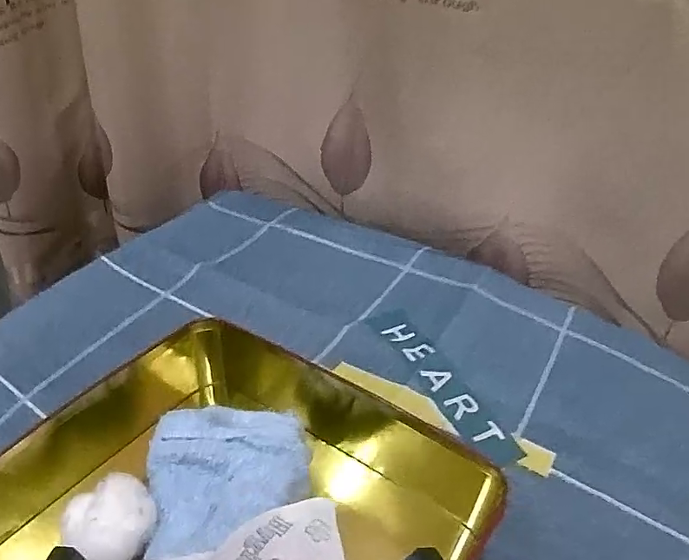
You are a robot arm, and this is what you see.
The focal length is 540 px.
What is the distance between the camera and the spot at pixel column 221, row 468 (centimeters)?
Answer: 20.7 centimeters.
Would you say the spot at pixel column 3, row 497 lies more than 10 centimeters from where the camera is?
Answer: yes
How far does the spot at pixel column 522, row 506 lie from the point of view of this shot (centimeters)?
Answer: Roughly 23.6 centimeters.
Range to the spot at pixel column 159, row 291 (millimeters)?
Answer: 366 millimeters or so.
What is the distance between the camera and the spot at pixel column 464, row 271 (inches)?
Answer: Maybe 15.9 inches.
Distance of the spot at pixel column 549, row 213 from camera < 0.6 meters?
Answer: yes
